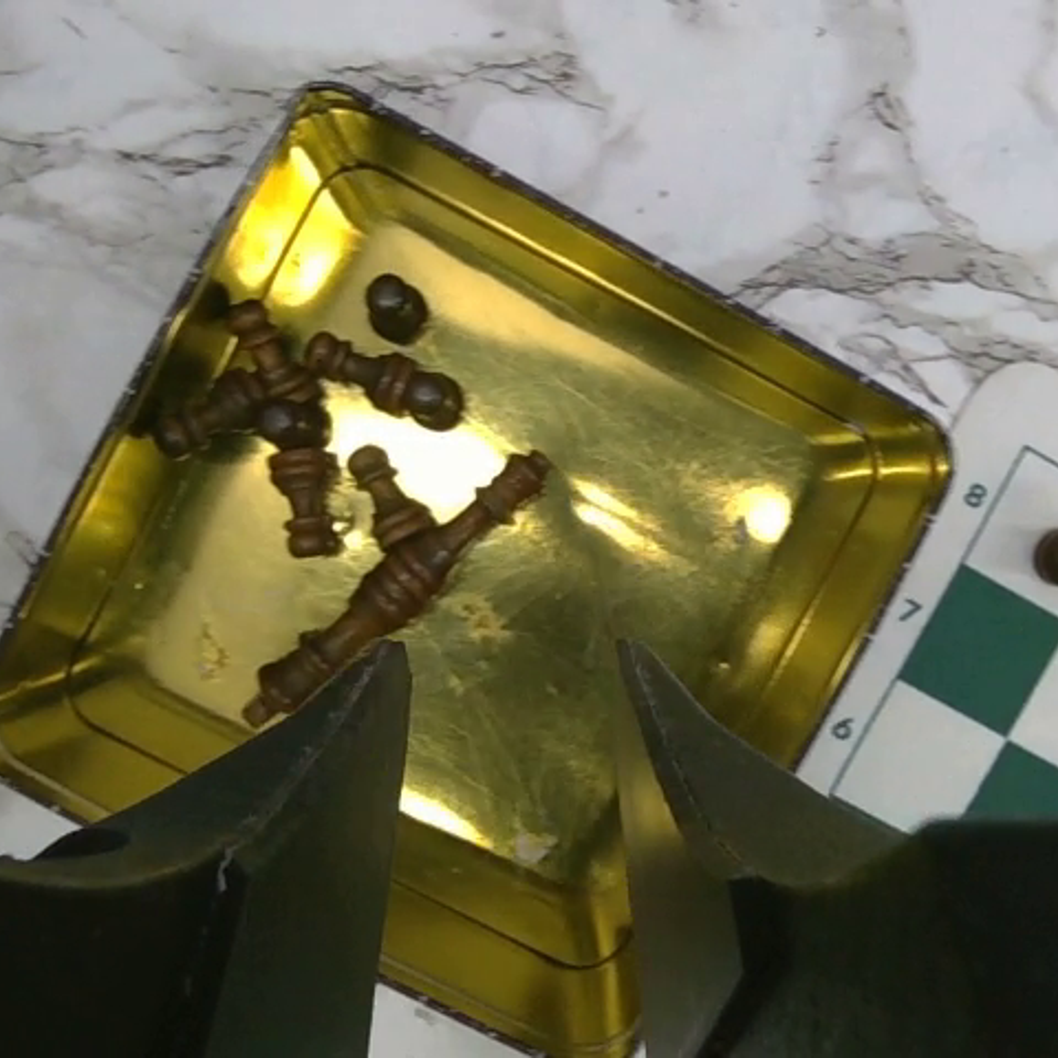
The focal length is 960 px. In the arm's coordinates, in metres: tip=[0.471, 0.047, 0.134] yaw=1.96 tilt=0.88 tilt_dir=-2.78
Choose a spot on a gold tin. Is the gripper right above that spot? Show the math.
Gold tin: at (719, 534)
Where the gripper would land: (515, 613)
Offset right in the image ≈ 0.055 m
Offset up in the image ≈ 0.022 m
Image right, in the arm's axes = (cos(yaw), sin(yaw)) = (cos(1.96), sin(1.96)) = (-0.379, 0.925)
Image up, in the arm's axes = (-sin(yaw), cos(yaw)) = (-0.925, -0.379)
Move = offset right × image right + offset up × image up = 0.055 × (-0.379, 0.925) + 0.022 × (-0.925, -0.379) = (-0.041, 0.043) m
New position = tip + move = (0.471, 0.047) + (-0.041, 0.043) = (0.430, 0.090) m
Distance to move = √((-0.041)² + 0.043²) = 0.059 m
Lined up (within 0.02 m)? 0.059 ≥ 0.02, so no
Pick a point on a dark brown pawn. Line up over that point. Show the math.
Dark brown pawn: at (400, 516)
Where the gripper would land: (515, 613)
Offset right in the image ≈ -0.029 m
Offset up in the image ≈ 0.026 m
Image right, in the arm's axes = (cos(yaw), sin(yaw)) = (cos(1.96), sin(1.96)) = (-0.379, 0.925)
Image up, in the arm's axes = (-sin(yaw), cos(yaw)) = (-0.925, -0.379)
Move = offset right × image right + offset up × image up = -0.029 × (-0.379, 0.925) + 0.026 × (-0.925, -0.379) = (-0.013, -0.037) m
New position = tip + move = (0.471, 0.047) + (-0.013, -0.037) = (0.458, 0.010) m
Distance to move = √((-0.013)² + (-0.037)²) = 0.039 m
Lined up before the move (within 0.02 m)? 0.039 ≥ 0.02, so no
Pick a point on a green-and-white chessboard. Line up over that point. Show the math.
Green-and-white chessboard: at (1023, 706)
Where the gripper would land: (515, 613)
Offset right in the image ≈ 0.142 m
Offset up in the image ≈ -0.027 m
Image right, in the arm's axes = (cos(yaw), sin(yaw)) = (cos(1.96), sin(1.96)) = (-0.379, 0.925)
Image up, in the arm's axes = (-sin(yaw), cos(yaw)) = (-0.925, -0.379)
Move = offset right × image right + offset up × image up = 0.142 × (-0.379, 0.925) + (-0.027) × (-0.925, -0.379) = (-0.029, 0.142) m
New position = tip + move = (0.471, 0.047) + (-0.029, 0.142) = (0.442, 0.189) m
Distance to move = √((-0.029)² + 0.142²) = 0.145 m
Lined up before the move (within 0.02 m)? 0.145 ≥ 0.02, so no
